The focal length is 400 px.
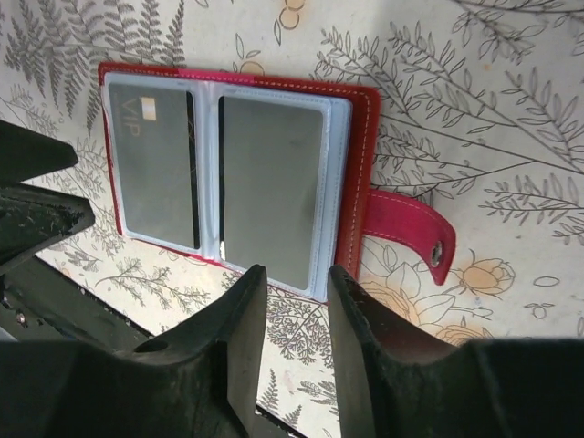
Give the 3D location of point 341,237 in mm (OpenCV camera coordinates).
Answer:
(22, 8, 177)

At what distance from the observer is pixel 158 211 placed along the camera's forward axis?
0.729 ft

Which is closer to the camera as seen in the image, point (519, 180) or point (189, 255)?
point (519, 180)

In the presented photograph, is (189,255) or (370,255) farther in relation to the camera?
(189,255)

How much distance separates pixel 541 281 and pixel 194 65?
17.9cm

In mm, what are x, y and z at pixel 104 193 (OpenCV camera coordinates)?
(-122, -16, 258)

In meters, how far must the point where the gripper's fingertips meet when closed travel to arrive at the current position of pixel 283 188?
0.047

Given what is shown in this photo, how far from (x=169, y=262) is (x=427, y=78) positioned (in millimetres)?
183

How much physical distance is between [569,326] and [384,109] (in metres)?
0.112

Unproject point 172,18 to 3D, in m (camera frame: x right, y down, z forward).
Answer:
(-0.057, -0.096, 0.189)

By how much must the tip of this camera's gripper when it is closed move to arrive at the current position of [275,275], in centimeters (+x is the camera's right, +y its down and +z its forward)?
(-1.0, 0.8, 5.0)

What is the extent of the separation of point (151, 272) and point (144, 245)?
1.9cm

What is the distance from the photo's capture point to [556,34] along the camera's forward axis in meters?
0.124

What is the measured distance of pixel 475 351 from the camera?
32mm

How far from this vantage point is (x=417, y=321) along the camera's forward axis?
0.595ft

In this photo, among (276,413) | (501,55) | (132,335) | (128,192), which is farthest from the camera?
(132,335)

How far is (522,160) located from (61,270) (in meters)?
0.326

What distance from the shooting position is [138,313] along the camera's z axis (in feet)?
0.937

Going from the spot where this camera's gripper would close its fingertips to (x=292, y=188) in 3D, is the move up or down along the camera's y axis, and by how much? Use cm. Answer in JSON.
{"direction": "up", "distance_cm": 3.4}

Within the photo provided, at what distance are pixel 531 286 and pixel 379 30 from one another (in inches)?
4.54

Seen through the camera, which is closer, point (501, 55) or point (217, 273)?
point (501, 55)

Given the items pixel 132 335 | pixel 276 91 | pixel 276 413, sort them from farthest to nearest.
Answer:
1. pixel 132 335
2. pixel 276 413
3. pixel 276 91

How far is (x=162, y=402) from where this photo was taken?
0.047 metres

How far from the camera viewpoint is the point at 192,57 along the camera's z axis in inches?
7.53

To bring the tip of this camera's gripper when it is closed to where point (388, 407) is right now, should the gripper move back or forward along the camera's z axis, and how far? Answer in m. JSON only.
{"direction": "back", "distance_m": 0.097}

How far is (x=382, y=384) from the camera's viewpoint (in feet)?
0.155

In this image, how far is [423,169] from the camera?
0.157 m
